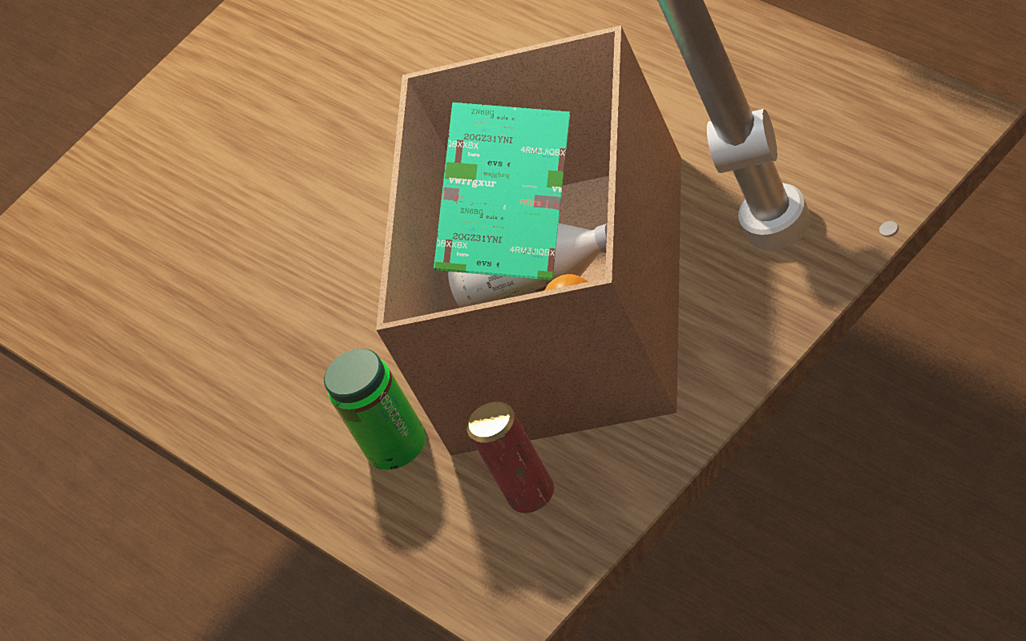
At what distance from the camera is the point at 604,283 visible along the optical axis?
122.63 inches

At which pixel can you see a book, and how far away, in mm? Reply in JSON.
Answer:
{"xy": [502, 191], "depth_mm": 3309}

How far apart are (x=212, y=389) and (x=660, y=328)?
579 millimetres

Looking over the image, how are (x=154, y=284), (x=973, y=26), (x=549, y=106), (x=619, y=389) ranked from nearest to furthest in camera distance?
(x=619, y=389) < (x=549, y=106) < (x=154, y=284) < (x=973, y=26)

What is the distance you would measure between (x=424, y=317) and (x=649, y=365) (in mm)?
244

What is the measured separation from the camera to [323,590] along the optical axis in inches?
170.10

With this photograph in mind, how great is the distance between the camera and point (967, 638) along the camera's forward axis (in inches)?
153.06

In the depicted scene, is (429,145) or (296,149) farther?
(296,149)

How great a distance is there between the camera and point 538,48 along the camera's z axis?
133.22 inches

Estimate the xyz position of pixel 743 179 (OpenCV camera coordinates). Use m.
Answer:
(0.250, -0.154, 3.306)

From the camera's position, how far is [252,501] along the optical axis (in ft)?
11.156

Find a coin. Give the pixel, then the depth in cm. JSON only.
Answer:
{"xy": [888, 228], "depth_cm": 332.8}

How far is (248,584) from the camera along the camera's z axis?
4.379 m

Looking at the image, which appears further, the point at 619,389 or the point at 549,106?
the point at 549,106

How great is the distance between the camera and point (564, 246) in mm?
3301

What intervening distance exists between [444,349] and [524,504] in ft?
0.613

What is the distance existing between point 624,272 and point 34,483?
5.736ft

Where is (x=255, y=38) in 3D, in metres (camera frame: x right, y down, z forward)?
(-0.332, -0.365, 3.929)

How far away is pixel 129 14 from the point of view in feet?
17.531
